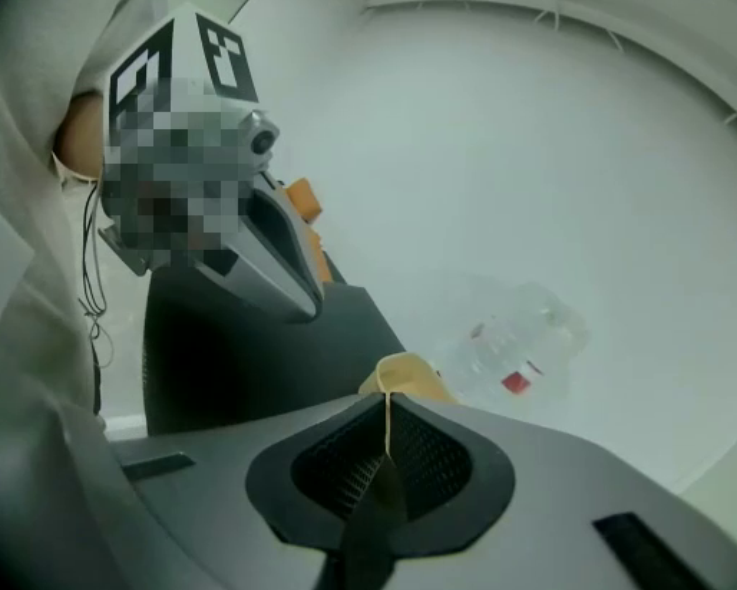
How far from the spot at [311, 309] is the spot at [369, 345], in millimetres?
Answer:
206 millimetres.
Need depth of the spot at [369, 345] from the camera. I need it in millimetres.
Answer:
338 millimetres.
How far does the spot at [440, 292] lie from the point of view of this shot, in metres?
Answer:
0.886 metres.
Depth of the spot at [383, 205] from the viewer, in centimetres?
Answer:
104.7 centimetres.
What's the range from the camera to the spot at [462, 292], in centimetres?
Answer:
83.0 centimetres.
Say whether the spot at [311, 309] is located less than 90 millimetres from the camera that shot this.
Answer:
No.
